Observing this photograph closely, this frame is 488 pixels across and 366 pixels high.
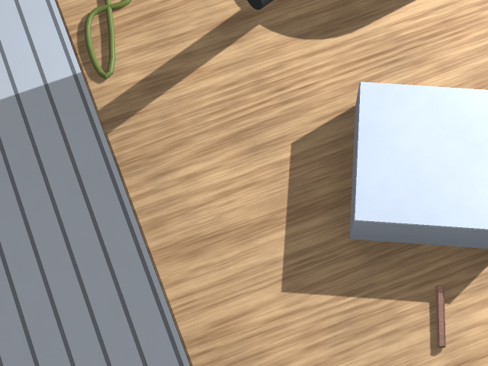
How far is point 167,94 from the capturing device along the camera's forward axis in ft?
3.618

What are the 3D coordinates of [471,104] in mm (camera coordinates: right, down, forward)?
(217, -75, 1037)

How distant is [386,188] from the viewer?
1005 millimetres

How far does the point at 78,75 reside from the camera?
200.3 centimetres

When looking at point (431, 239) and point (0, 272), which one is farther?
point (0, 272)

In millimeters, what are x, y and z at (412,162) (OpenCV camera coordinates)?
(158, -20, 1015)

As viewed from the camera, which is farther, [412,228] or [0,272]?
[0,272]

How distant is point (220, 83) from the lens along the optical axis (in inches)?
43.57

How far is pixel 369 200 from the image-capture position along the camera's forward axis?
1.001 m

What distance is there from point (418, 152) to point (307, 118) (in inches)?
5.02

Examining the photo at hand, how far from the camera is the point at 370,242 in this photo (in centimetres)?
104.0

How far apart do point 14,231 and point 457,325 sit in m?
1.064

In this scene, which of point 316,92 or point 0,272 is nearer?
point 316,92

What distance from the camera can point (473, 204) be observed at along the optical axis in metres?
0.998

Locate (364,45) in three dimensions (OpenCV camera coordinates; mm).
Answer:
(124, -142, 1122)

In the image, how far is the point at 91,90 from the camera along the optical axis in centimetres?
110.5

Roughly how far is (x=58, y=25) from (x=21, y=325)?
0.579m

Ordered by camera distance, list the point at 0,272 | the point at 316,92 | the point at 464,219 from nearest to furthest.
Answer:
the point at 464,219
the point at 316,92
the point at 0,272

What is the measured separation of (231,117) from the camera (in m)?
1.092

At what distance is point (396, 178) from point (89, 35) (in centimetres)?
35.4

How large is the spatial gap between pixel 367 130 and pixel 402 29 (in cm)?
15.6

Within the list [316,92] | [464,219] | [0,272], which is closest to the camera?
[464,219]

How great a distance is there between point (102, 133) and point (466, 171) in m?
1.056
